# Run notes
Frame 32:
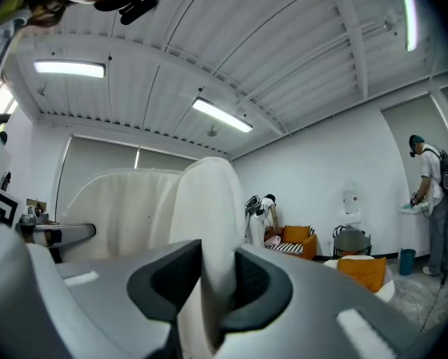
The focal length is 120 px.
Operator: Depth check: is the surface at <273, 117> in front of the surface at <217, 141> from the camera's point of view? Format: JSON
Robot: {"estimate": true}
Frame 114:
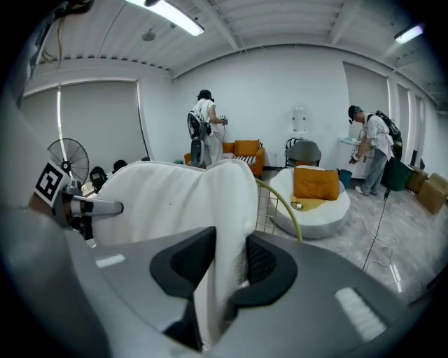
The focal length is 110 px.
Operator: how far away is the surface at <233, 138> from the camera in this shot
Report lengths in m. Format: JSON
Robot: {"estimate_m": 2.39}
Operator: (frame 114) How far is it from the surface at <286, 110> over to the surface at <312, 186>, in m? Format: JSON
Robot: {"estimate_m": 1.57}
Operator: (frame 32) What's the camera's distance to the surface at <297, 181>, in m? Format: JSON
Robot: {"estimate_m": 2.45}
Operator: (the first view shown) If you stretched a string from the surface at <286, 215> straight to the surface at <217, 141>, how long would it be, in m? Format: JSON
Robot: {"estimate_m": 2.56}
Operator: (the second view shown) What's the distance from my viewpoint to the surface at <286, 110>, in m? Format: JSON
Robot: {"estimate_m": 1.69}
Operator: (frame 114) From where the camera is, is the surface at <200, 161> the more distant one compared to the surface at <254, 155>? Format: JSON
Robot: {"estimate": false}
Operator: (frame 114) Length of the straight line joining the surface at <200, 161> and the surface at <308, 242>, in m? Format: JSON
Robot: {"estimate_m": 1.70}
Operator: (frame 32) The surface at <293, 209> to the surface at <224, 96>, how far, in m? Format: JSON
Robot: {"estimate_m": 2.59}
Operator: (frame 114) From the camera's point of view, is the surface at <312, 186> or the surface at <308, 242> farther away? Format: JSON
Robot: {"estimate": "surface at <312, 186>"}
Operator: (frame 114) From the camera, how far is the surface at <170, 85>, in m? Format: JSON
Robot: {"estimate_m": 2.23}
